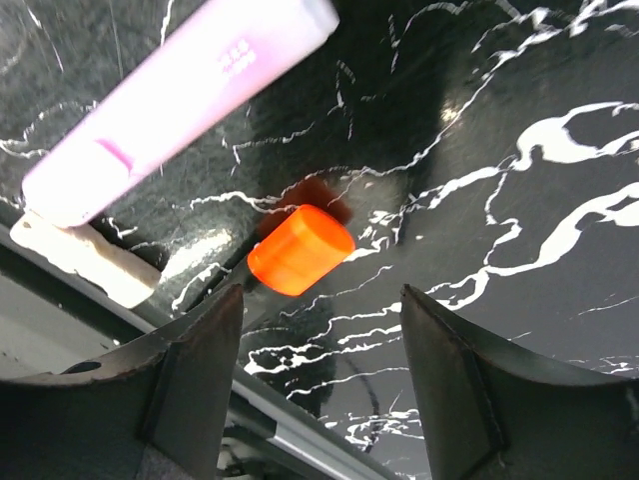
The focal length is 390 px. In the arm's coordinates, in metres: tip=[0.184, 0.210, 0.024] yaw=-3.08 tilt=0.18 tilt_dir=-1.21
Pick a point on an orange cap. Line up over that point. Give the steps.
Orange cap: pixel (300, 250)
Spot straight below the gripper: (321, 261)
Error right in the image: about -0.006 m
Error up in the image: about 0.023 m
Image right, in the arm's axes = (cos(yaw), sin(yaw)) = (cos(-3.08), sin(-3.08)) = (-0.998, -0.062)
Image up, in the arm's axes = (-sin(yaw), cos(yaw)) = (0.062, -0.998)
Move = error right * image right + error up * image up = -0.006 * (-0.998, -0.062) + 0.023 * (0.062, -0.998) = (0.007, -0.023) m
New position = tip + move = (0.184, 0.210) + (0.007, -0.023) = (0.191, 0.187) m
Length of the move = sqrt(0.007^2 + (-0.023)^2) = 0.024 m
Lined up before moving (within 0.02 m)? 0.024 >= 0.02, so no
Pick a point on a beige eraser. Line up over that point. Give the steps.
Beige eraser: pixel (85, 254)
Spot straight below the gripper: (321, 261)
Error right in the image: about -0.092 m
Error up in the image: about 0.011 m
Image right, in the arm's axes = (cos(yaw), sin(yaw)) = (cos(-3.08), sin(-3.08)) = (-0.998, -0.062)
Image up, in the arm's axes = (-sin(yaw), cos(yaw)) = (0.062, -0.998)
Move = error right * image right + error up * image up = -0.092 * (-0.998, -0.062) + 0.011 * (0.062, -0.998) = (0.092, -0.005) m
New position = tip + move = (0.184, 0.210) + (0.092, -0.005) = (0.276, 0.205) m
Length of the move = sqrt(0.092^2 + (-0.005)^2) = 0.092 m
Lined up before moving (within 0.02 m)? 0.092 >= 0.02, so no
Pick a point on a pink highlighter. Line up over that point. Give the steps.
Pink highlighter: pixel (180, 95)
Spot straight below the gripper: (321, 261)
Error right in the image: about -0.035 m
Error up in the image: about 0.074 m
Image right, in the arm's axes = (cos(yaw), sin(yaw)) = (cos(-3.08), sin(-3.08)) = (-0.998, -0.062)
Image up, in the arm's axes = (-sin(yaw), cos(yaw)) = (0.062, -0.998)
Move = error right * image right + error up * image up = -0.035 * (-0.998, -0.062) + 0.074 * (0.062, -0.998) = (0.040, -0.072) m
New position = tip + move = (0.184, 0.210) + (0.040, -0.072) = (0.224, 0.138) m
Length of the move = sqrt(0.040^2 + (-0.072)^2) = 0.082 m
Lined up before moving (within 0.02 m)? 0.082 >= 0.02, so no
